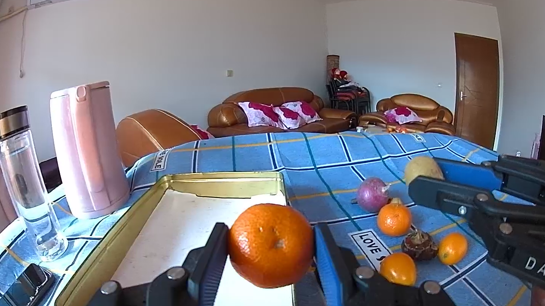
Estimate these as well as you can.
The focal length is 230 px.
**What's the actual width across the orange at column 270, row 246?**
4.1 cm or so.

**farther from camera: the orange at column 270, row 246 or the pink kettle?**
It would be the pink kettle.

